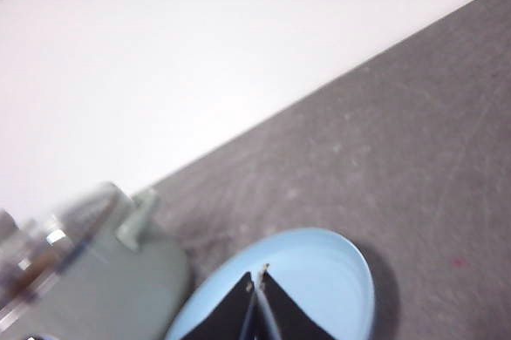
[request] Need to know: does aligning with the lid at [25, 255] require a leftward move of the jaws?
[reply] yes
[request] What distance along the pointing axis separates the jaws from the lid at [25, 255]? Use a full sentence.
[reply] The remaining forward travel before the fingers are even with the lid at [25, 255] is 24.5 centimetres.
